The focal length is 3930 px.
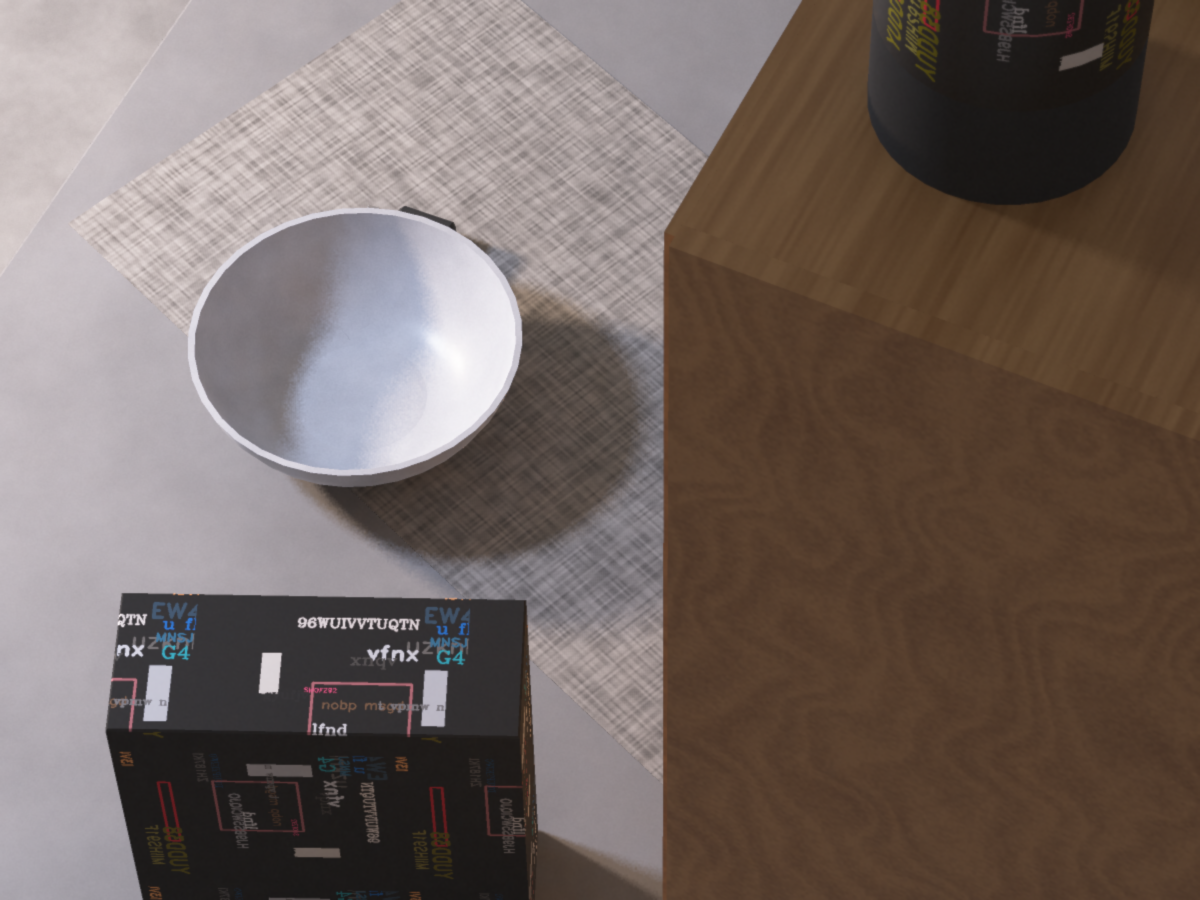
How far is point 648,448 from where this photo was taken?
1.781 m

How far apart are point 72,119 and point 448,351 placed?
1210 millimetres

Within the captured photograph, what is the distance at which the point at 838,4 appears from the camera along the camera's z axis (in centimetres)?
112.9

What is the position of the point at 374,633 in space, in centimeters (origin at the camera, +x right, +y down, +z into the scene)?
(-8.7, 7.1, 151.3)

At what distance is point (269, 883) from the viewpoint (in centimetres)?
158.4

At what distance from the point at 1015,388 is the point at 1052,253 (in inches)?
1.71

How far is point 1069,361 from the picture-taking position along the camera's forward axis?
1.054m

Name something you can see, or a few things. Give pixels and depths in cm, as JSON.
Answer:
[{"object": "box", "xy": [325, 747], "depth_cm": 149.5}]

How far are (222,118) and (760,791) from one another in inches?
27.80

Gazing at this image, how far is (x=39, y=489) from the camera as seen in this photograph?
5.815 ft

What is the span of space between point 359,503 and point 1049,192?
727 millimetres

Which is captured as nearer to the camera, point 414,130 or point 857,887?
point 857,887

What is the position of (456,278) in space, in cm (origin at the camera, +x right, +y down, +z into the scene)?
(-6.6, -7.9, 180.0)

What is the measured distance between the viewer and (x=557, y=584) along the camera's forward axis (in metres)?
1.739

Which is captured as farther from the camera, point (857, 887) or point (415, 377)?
point (415, 377)

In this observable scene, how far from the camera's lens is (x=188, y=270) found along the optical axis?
1.843m

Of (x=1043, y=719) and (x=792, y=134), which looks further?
(x=1043, y=719)

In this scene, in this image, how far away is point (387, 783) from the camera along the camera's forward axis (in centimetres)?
151.6
